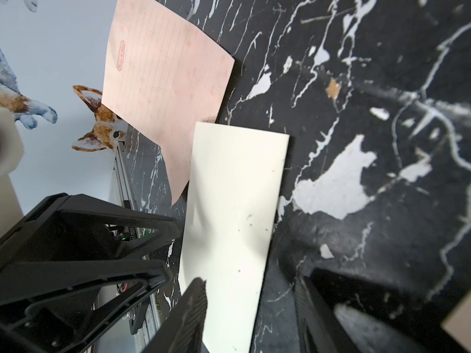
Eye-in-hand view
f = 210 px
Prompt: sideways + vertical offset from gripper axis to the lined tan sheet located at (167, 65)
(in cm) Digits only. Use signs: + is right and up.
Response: [-9.1, +7.7]

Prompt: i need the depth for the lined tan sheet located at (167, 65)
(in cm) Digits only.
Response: 22.2

